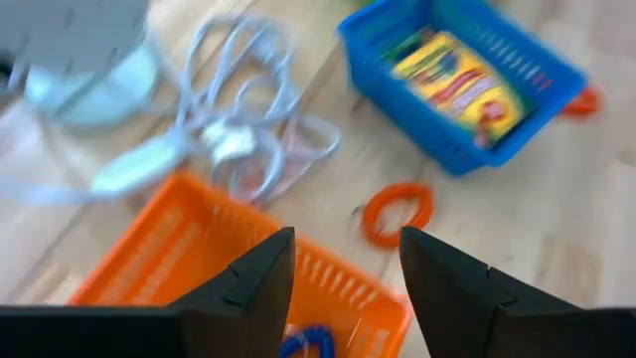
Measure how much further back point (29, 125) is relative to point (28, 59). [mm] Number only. 92
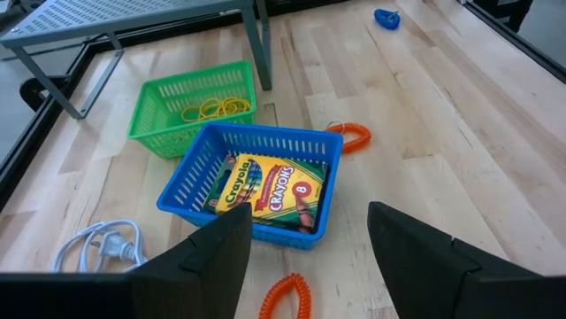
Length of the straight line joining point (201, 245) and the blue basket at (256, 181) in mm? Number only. 215
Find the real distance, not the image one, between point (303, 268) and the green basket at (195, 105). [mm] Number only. 280
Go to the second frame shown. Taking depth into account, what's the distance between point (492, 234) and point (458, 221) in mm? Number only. 28
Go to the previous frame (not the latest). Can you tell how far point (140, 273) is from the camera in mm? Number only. 183
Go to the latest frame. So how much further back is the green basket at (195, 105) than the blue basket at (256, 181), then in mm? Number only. 132
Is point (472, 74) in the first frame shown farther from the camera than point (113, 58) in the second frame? no
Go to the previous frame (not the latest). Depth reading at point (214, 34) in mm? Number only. 304
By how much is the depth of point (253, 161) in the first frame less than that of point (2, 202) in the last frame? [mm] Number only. 163
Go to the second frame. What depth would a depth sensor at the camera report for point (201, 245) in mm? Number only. 69
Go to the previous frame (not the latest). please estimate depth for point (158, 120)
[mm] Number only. 262
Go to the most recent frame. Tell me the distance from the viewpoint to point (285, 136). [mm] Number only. 296
